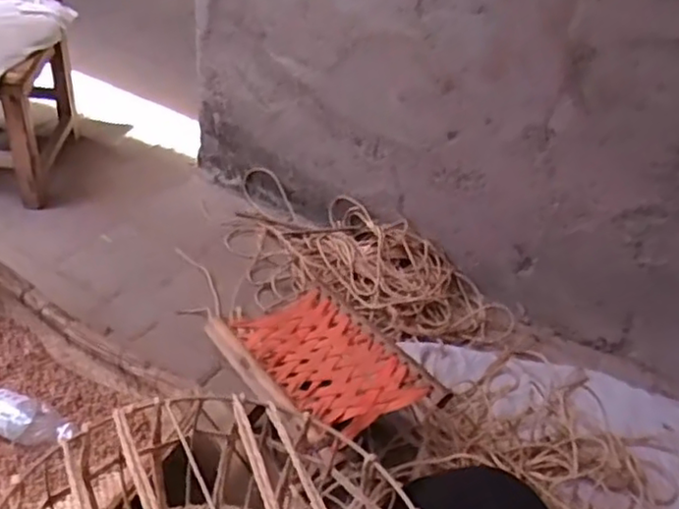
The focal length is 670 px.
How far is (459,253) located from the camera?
139.5 cm

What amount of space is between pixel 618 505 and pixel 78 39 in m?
2.39

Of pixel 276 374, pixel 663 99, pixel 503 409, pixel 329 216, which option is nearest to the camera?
pixel 276 374

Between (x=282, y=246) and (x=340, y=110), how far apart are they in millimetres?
306

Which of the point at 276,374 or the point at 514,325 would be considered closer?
the point at 276,374

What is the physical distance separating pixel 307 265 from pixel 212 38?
0.51 metres

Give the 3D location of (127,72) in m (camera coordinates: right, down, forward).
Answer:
(-0.759, -0.652, 2.385)

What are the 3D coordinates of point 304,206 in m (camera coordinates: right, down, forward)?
(-0.080, -0.107, 1.513)

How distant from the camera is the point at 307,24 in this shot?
126.7 centimetres

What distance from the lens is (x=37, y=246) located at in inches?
54.02

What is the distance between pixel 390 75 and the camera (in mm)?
1242

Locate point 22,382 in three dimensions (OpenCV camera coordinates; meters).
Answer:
(-0.503, 0.203, 1.052)

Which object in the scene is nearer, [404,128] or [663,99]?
[663,99]

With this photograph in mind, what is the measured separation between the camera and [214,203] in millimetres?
1556

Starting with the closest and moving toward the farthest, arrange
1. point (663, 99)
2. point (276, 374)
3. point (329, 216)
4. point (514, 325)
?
1. point (276, 374)
2. point (663, 99)
3. point (514, 325)
4. point (329, 216)

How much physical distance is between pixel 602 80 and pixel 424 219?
0.44m

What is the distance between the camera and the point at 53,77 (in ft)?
5.14

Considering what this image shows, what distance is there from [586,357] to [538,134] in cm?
47.6

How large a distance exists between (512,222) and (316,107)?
448 mm

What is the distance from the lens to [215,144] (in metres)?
1.54

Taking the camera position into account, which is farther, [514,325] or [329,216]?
[329,216]

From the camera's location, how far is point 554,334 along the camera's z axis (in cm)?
136.6

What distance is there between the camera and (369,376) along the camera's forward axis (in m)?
0.95
